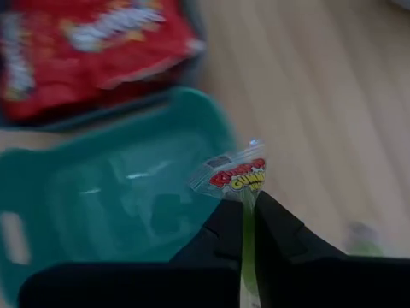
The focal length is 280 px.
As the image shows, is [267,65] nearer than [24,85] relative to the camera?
No

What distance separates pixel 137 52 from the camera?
0.570 feet

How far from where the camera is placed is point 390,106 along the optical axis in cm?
22.3

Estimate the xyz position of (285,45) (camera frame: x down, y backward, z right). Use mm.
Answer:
(-91, -232, 68)

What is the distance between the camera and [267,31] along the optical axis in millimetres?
234

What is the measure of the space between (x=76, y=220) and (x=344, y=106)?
0.232 metres

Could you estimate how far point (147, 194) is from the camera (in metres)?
0.218

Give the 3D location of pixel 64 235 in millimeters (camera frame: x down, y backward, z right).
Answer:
(62, -214, -107)

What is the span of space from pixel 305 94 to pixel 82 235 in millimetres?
209

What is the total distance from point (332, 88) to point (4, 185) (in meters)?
0.249

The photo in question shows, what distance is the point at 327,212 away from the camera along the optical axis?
0.214 meters

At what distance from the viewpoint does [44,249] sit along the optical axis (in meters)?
0.198

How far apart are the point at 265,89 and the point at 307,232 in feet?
0.575

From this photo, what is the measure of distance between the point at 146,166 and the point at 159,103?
50 millimetres

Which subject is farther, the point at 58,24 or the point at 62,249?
the point at 62,249

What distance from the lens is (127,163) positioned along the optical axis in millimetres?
221

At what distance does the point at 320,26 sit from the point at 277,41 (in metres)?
0.039

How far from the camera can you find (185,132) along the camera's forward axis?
22.1cm

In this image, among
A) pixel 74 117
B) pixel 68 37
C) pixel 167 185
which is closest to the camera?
pixel 68 37

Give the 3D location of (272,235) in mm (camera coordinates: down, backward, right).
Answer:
(20, -69, 17)

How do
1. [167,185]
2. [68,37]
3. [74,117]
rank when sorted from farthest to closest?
[167,185] → [74,117] → [68,37]

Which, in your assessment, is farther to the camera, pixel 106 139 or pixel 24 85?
pixel 106 139

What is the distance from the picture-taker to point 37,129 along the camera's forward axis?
18.5 centimetres
